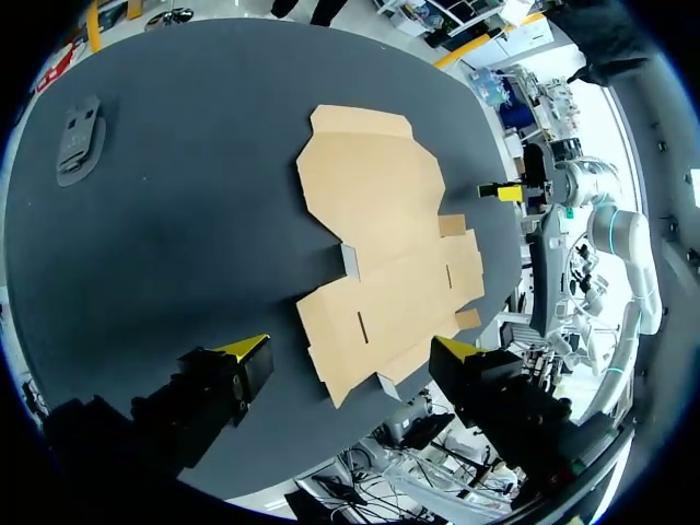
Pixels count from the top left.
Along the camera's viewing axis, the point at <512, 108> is 270.5 cm out.
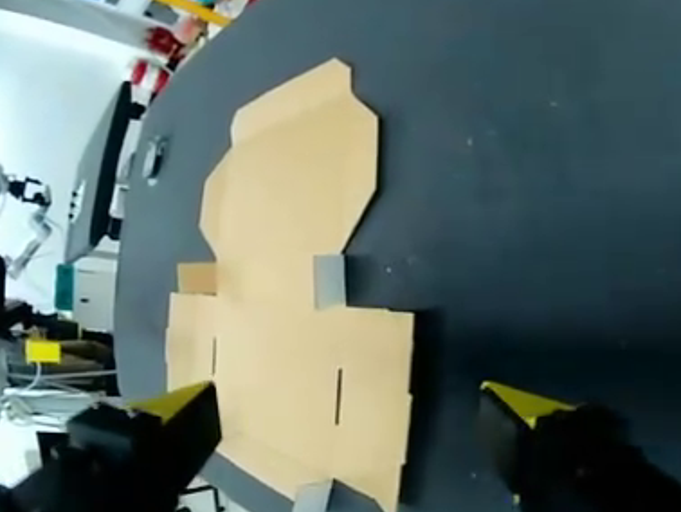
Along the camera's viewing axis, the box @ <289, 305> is 32.4 cm out.
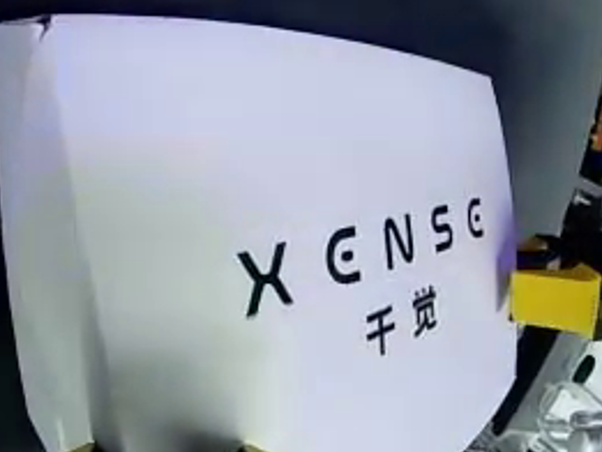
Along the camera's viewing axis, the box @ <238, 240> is 11.5 cm out.
